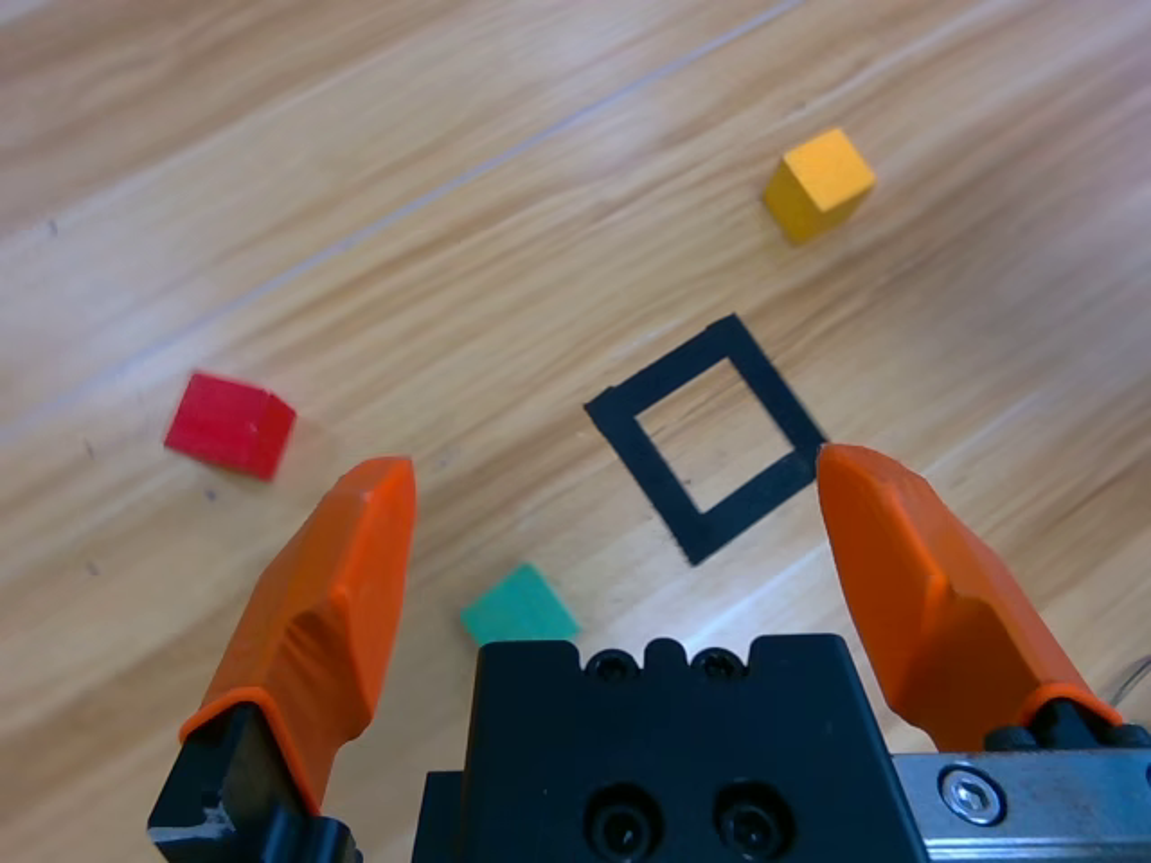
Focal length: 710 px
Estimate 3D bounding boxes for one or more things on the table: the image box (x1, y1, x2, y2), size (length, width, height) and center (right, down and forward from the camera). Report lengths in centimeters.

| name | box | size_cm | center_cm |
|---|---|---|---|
| red cube | [164, 372, 295, 480] | [4.5, 4.0, 4.0] | [-16.8, 0.0, 35.4] |
| yellow cube | [764, 128, 876, 245] | [4.5, 4.5, 4.1] | [13.5, -13.2, 39.8] |

